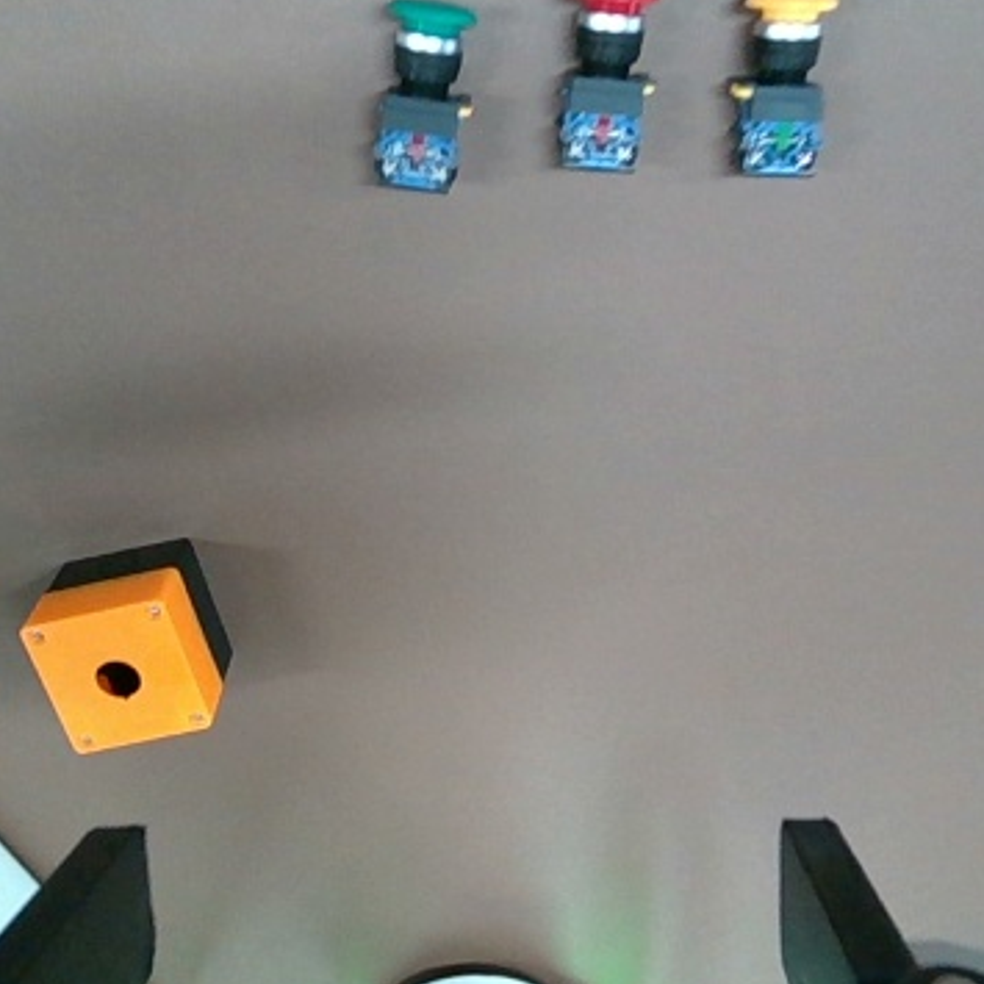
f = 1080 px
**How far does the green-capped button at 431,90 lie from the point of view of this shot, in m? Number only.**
0.463

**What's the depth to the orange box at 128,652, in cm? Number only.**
51.6

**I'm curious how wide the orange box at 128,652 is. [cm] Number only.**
9.2

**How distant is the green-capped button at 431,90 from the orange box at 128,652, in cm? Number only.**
30.0

